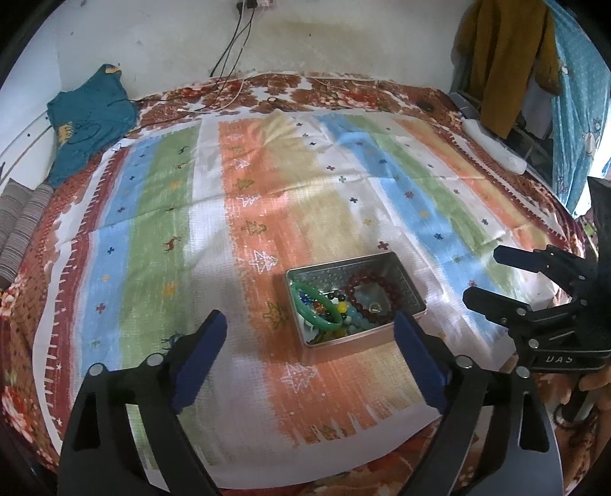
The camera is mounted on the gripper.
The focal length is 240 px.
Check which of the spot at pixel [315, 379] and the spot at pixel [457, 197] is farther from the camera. The spot at pixel [457, 197]
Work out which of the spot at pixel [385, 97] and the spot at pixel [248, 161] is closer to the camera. The spot at pixel [248, 161]
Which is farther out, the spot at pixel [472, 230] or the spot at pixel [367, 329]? The spot at pixel [472, 230]
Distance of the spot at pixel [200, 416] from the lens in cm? ~18.2cm
